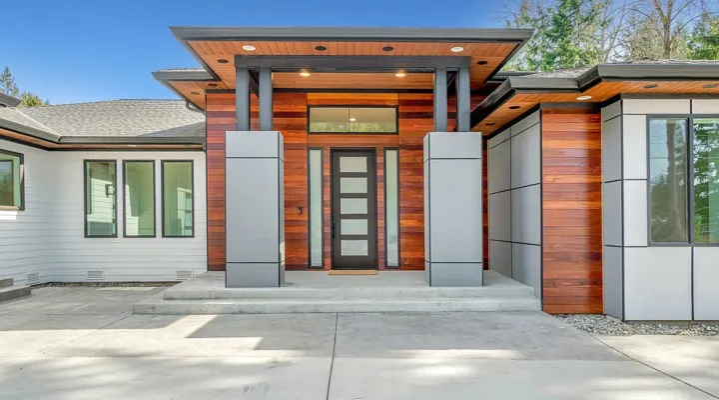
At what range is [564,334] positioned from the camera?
4152 millimetres

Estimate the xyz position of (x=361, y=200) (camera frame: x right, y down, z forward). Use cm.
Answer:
(4, 1, 721)

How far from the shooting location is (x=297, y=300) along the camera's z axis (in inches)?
206

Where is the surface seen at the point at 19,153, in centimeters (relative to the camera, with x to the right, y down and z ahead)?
(-593, -81, 723)

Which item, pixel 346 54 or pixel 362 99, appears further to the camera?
pixel 362 99

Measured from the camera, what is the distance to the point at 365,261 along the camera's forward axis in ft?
23.5

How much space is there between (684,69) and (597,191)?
1.62 meters

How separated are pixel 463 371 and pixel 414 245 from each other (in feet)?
12.9

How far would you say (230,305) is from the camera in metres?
5.10

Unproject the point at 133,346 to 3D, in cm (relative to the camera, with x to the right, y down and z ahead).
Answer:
(-210, 136, 385)

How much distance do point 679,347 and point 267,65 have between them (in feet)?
18.4

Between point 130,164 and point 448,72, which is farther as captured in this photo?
point 130,164

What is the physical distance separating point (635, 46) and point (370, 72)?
14.2m

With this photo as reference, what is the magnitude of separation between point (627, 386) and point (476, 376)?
3.39ft

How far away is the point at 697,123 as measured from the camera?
194 inches

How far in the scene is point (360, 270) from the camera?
697 centimetres

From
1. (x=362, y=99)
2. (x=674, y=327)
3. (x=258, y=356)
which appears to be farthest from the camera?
(x=362, y=99)

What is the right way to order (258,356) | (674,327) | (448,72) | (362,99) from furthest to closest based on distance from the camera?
1. (362,99)
2. (448,72)
3. (674,327)
4. (258,356)

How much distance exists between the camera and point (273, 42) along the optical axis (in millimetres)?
5176

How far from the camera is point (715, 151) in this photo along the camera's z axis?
493 cm

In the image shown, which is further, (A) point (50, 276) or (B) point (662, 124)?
(A) point (50, 276)

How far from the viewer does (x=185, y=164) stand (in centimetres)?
819

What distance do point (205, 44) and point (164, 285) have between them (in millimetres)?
4877
